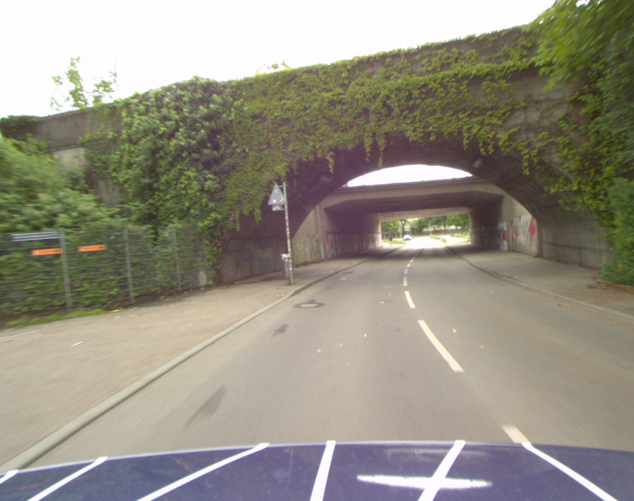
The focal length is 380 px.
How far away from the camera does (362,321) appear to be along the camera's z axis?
8297mm

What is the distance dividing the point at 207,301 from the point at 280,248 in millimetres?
10263

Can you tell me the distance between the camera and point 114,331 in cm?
823

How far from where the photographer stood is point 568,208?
40.5 ft

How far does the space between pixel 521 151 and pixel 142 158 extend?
13.5 metres

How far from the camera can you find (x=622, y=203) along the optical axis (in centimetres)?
917

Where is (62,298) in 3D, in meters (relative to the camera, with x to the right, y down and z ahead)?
(-6.60, 1.24, 10.18)

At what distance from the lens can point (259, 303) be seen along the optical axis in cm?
1105

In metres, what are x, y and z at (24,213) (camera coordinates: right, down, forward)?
(-7.79, -0.99, 10.52)

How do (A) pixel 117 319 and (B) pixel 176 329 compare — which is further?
(A) pixel 117 319

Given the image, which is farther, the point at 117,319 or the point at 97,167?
the point at 97,167

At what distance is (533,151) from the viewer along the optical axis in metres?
12.0

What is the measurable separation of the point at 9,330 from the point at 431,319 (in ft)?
33.0

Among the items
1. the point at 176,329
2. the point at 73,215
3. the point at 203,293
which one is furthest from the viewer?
the point at 203,293

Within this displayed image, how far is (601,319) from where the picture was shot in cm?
723

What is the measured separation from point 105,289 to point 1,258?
273 centimetres

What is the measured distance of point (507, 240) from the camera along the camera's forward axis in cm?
2869

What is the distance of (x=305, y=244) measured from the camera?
2677cm

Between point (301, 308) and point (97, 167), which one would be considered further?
point (97, 167)

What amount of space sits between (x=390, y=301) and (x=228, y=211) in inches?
304

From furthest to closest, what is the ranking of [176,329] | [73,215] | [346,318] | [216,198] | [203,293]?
[216,198], [203,293], [73,215], [346,318], [176,329]

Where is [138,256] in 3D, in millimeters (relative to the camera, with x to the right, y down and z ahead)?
(-5307, 173, 11613)

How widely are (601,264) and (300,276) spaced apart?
12.3 meters
